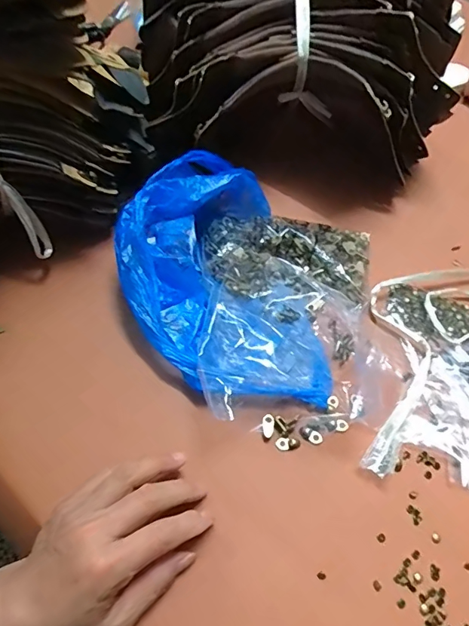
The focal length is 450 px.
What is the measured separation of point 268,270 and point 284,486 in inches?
7.83

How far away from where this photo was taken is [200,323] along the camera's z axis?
1.257ft

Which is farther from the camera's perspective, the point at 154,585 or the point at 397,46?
the point at 397,46

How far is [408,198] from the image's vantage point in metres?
0.62

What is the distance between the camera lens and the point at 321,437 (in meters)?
0.35

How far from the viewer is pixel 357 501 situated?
0.33 metres

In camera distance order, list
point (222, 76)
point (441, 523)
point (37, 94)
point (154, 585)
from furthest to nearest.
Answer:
point (222, 76), point (37, 94), point (441, 523), point (154, 585)

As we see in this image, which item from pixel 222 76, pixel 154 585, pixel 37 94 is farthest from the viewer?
pixel 222 76

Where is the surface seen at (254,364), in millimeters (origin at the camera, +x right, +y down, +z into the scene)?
(17, 44, 378)

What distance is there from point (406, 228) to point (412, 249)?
3.4cm

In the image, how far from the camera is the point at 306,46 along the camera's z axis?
42.8cm

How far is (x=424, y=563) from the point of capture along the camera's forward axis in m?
0.31

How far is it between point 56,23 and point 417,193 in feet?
1.59

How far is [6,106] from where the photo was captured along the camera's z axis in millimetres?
350

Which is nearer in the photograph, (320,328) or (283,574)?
(283,574)

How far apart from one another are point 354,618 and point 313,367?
17.7 cm

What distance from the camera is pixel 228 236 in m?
0.45

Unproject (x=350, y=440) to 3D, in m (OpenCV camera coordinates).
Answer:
(0.090, 0.100, 0.349)

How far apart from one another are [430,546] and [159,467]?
19.8 cm

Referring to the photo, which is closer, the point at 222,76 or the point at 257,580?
the point at 257,580

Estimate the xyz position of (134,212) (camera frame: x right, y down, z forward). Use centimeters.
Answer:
(-8.6, -8.7, 38.6)

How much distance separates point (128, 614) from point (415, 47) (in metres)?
0.51

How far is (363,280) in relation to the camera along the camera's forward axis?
17.05 inches
